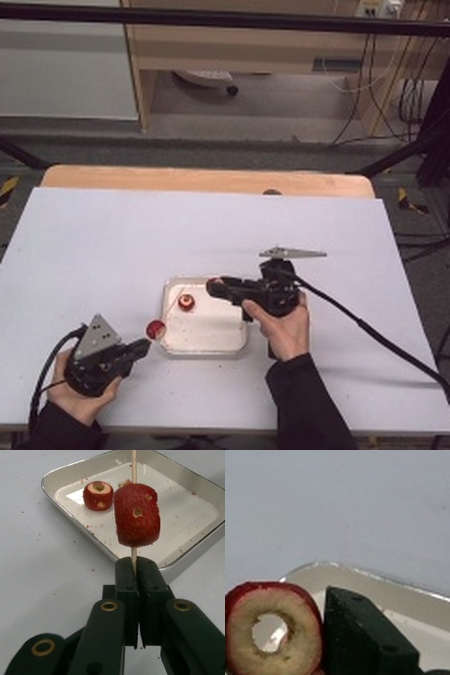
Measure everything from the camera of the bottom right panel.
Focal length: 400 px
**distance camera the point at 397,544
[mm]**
Roughly 248 millimeters.

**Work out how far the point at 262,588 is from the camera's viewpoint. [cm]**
Roughly 8.1 centimeters.

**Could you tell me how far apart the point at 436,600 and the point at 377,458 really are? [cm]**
Roughly 14.9 centimeters.

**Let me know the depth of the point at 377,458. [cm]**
Roughly 31.0 centimeters.

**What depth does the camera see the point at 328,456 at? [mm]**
Roughly 339 millimeters.

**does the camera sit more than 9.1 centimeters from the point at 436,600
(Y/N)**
Y.

